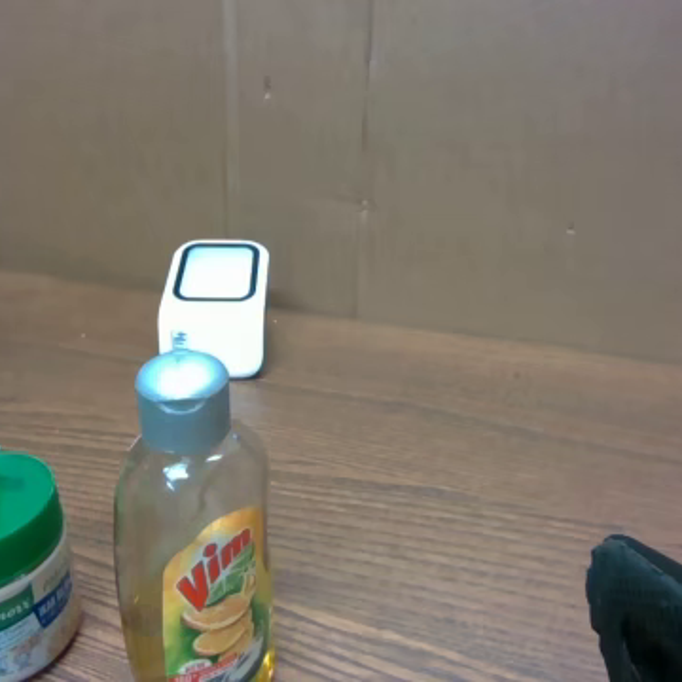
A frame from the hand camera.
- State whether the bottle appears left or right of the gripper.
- left
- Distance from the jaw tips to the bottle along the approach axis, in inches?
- 3.5 inches
